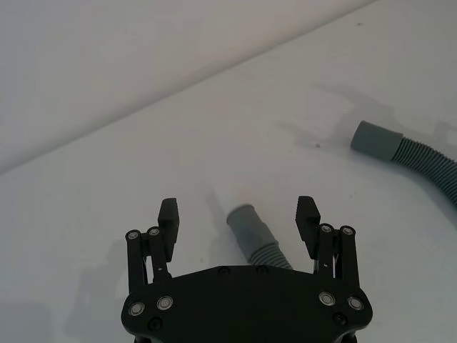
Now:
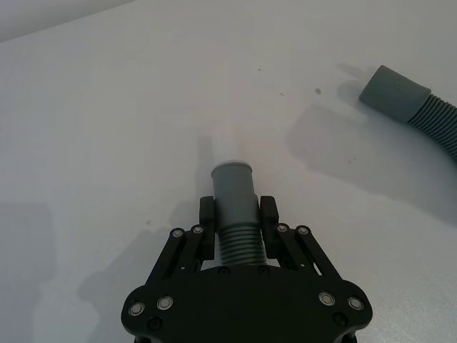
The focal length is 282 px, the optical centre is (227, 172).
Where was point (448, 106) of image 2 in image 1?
[419, 144]
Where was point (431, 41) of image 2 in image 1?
[399, 96]
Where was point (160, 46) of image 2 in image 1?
[194, 128]
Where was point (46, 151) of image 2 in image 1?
[122, 213]
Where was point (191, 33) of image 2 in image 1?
[215, 116]
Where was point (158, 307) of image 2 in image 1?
on the gripper
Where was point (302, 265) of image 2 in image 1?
on the gripper
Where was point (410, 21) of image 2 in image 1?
[379, 84]
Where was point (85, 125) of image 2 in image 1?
[147, 191]
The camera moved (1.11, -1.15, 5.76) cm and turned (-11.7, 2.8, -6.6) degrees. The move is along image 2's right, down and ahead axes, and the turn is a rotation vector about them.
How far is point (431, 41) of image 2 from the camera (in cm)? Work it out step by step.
Same point in image 1: (399, 96)
Lens distortion: small
With the camera's turn undone = (399, 96) rotated by (11.7, -2.8, 6.6) degrees = (403, 54)
Disparity in x = 403 - 431 = -28 px
Pixels from centre = 403 - 227 = 176 px
Depth = (focal length * move right - pixels from centre * move ahead) / disparity = (282 * 1.11 - 176 * 5.76) / (-28) = (313.02 - 1013.76) / (-28) = -700.74 / (-28) = 25.0 cm
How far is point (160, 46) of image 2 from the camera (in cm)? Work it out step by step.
Same point in image 1: (194, 128)
Lens distortion: small
With the camera's turn undone = (194, 128) rotated by (11.7, -2.8, 6.6) degrees = (187, 61)
Disparity in x = 187 - 160 = 27 px
Pixels from centre = 187 - 227 = -40 px
Depth = (focal length * move right - pixels from centre * move ahead) / disparity = (282 * 1.11 - (-40) * 5.76) / 27 = (313.02 - (-230.4)) / 27 = 543.42 / 27 = 20.1 cm
